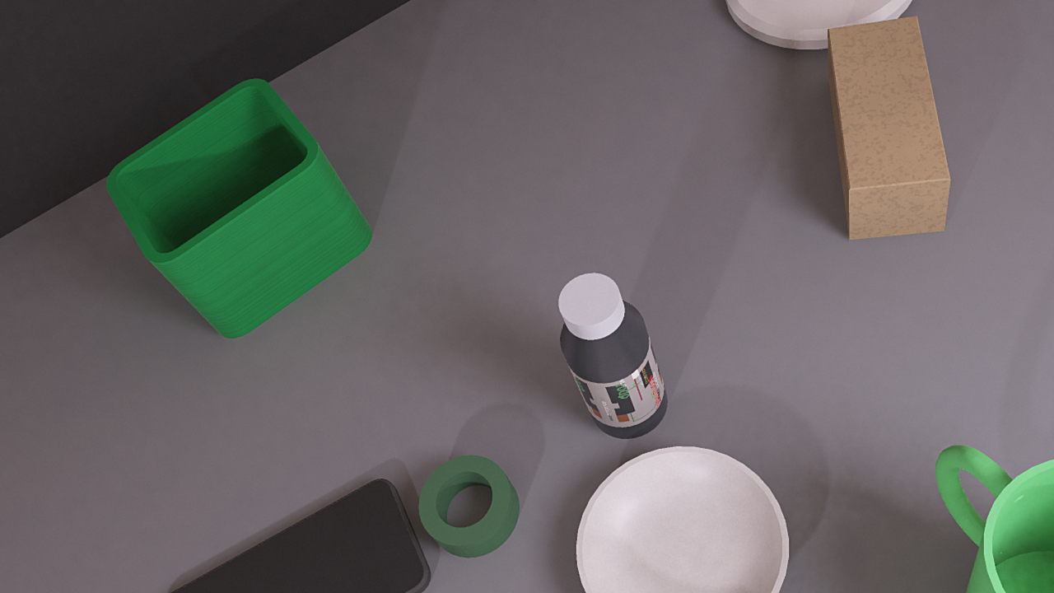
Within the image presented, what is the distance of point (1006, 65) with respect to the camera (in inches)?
25.24

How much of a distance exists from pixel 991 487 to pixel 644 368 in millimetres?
171

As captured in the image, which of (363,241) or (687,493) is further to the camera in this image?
(363,241)

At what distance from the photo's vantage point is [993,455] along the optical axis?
511 millimetres

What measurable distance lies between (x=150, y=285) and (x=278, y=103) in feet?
0.563

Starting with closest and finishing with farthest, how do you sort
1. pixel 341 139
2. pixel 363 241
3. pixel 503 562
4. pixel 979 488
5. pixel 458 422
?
pixel 979 488 → pixel 503 562 → pixel 458 422 → pixel 363 241 → pixel 341 139

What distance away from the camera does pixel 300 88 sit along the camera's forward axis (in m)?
0.805

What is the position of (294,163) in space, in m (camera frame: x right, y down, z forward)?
(-0.169, -0.096, 0.743)

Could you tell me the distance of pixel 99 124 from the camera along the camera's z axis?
0.774 m

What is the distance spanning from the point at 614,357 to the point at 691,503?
9.4 cm

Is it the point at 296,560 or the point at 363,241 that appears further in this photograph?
the point at 363,241

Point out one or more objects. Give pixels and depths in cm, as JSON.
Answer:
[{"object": "mug", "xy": [1011, 519], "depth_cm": 43.1}]

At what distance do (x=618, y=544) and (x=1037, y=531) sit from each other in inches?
7.69

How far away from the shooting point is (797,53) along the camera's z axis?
69.1 cm

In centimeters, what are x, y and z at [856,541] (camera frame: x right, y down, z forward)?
(16.3, 12.1, 50.5)

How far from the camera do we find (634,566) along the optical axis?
1.716ft

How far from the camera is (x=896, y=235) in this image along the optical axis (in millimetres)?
593

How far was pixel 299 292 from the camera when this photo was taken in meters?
0.684
